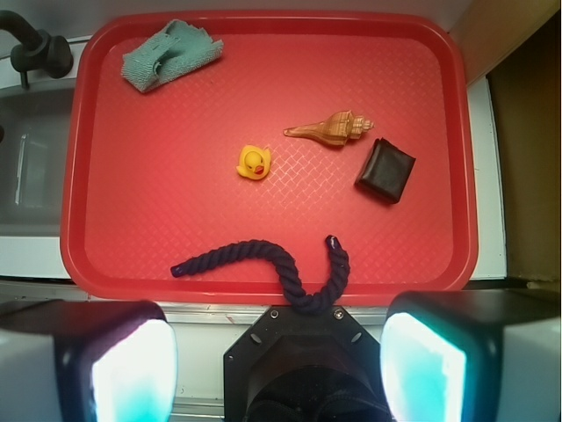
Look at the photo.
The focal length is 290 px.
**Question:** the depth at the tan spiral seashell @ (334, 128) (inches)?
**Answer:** That's 10.8 inches.

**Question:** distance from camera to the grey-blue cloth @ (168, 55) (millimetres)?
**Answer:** The depth is 297 millimetres.

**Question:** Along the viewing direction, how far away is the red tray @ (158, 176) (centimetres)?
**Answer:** Depth: 29.7 centimetres.

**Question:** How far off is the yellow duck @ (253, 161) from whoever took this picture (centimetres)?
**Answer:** Its depth is about 27.4 centimetres.

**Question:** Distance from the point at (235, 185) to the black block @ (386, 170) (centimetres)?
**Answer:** 14.6 centimetres or so.

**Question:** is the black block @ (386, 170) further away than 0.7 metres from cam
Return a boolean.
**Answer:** False

